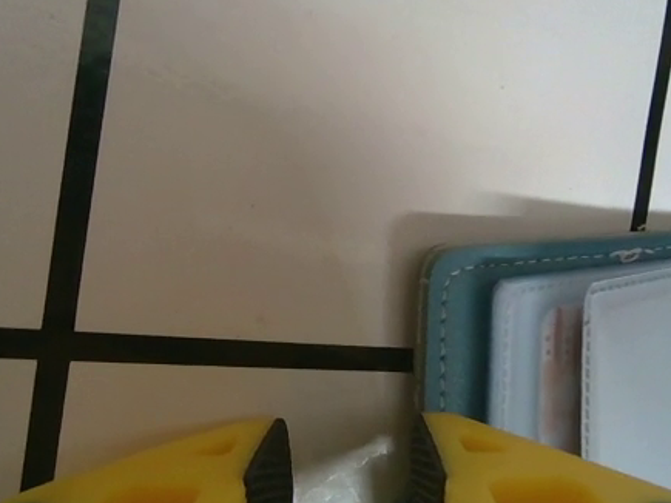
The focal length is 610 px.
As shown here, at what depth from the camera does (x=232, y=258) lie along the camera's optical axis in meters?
0.088

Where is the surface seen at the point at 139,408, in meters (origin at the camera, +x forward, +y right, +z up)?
(0.085, -0.027, -0.022)

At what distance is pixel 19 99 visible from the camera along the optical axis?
7.5cm

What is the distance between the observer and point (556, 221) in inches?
4.30

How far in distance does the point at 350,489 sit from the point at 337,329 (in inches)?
1.06

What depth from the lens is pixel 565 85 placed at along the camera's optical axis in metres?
0.106

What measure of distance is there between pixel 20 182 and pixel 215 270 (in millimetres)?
27

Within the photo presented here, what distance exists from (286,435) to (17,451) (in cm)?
3.6

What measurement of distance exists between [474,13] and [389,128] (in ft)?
0.081

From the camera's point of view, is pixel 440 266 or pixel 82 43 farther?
pixel 440 266

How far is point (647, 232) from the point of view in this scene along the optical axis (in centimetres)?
11.7

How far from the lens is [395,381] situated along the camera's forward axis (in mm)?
101

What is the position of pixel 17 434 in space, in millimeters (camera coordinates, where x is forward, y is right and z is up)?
(80, -41, -24)

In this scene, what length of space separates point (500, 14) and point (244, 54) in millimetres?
45

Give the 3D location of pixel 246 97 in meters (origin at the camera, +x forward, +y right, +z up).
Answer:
(0.085, -0.013, 0.022)

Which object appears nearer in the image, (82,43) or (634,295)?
(82,43)

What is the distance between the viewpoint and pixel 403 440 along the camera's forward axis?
103 mm

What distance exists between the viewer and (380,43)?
9.2 centimetres

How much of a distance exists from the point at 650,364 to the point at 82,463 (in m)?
0.094

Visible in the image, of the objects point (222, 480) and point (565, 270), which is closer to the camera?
point (222, 480)

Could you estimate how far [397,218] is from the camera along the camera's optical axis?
0.318ft
